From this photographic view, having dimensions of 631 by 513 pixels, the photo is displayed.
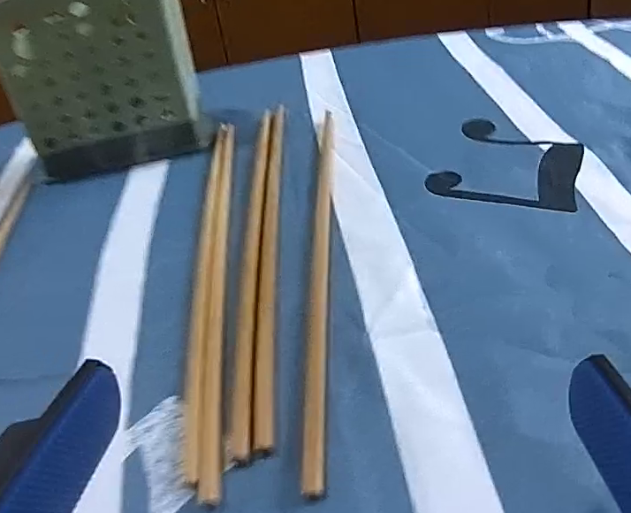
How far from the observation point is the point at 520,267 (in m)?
0.23

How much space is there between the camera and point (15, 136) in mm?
443

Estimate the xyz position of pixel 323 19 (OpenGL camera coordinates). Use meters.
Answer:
(0.016, 0.649, -1.393)

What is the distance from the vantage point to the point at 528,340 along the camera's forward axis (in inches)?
7.93

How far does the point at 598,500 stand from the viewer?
0.15 meters

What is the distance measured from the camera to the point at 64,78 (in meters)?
0.31

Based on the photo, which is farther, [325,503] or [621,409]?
[325,503]

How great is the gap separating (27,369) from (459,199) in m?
0.23

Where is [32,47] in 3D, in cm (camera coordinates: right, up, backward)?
(-18.3, 12.8, -29.3)

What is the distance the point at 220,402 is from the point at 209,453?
24 mm

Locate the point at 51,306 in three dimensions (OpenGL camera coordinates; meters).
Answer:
(-0.137, -0.028, -0.259)

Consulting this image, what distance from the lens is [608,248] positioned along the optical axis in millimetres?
230

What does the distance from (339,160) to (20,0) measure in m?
0.23

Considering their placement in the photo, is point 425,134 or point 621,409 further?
point 425,134

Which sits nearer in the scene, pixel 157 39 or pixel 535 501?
pixel 535 501

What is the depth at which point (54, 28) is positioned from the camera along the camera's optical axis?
11.33 inches

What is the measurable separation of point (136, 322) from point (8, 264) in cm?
11.9

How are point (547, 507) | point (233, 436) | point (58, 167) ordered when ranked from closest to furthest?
1. point (547, 507)
2. point (233, 436)
3. point (58, 167)

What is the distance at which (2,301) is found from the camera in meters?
0.27

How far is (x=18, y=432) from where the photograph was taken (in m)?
0.08

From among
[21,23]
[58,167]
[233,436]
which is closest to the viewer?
[233,436]

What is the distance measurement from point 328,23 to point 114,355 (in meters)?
1.36

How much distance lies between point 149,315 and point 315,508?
0.12 meters
